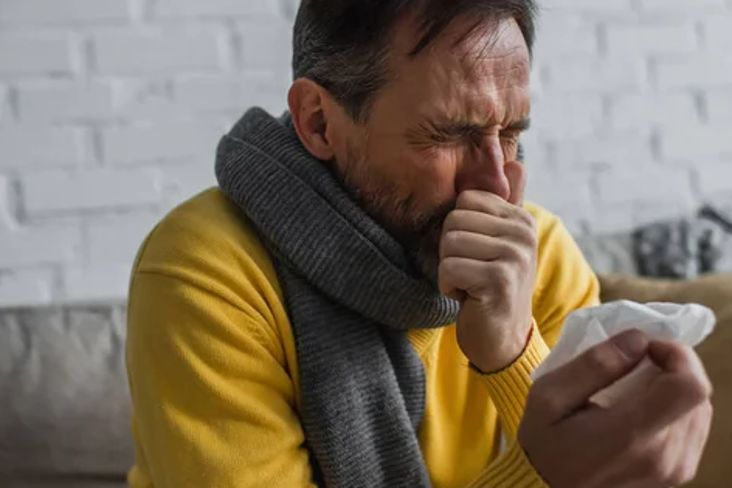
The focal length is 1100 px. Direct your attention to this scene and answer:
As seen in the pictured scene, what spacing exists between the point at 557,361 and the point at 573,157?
137cm

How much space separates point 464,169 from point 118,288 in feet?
3.03

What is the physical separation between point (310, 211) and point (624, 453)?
44 cm

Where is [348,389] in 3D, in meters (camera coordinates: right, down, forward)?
(-0.02, 0.15, 1.11)

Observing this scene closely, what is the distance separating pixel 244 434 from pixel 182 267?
0.18m

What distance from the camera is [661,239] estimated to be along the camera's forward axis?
192cm

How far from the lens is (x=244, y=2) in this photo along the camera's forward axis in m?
1.88

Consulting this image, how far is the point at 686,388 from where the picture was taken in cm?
77

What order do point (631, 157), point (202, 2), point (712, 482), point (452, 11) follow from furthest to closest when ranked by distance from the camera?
point (631, 157)
point (202, 2)
point (712, 482)
point (452, 11)

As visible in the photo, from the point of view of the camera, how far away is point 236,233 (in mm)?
1136

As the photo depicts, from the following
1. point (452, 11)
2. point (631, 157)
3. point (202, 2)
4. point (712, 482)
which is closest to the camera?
point (452, 11)

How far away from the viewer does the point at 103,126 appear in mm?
1788

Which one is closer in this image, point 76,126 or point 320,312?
point 320,312

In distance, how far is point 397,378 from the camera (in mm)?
1192

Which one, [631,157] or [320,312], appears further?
[631,157]

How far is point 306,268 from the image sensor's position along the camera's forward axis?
3.66 feet

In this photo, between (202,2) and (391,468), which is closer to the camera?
(391,468)

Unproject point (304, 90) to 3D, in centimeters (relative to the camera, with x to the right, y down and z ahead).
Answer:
(-6, -16, 115)

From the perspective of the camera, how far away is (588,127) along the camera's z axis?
2.20 metres

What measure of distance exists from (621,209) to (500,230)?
1300 mm

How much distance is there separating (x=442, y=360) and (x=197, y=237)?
13.3 inches

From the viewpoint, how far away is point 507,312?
1.03 metres

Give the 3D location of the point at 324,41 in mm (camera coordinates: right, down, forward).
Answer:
(-42, -208, 1129)
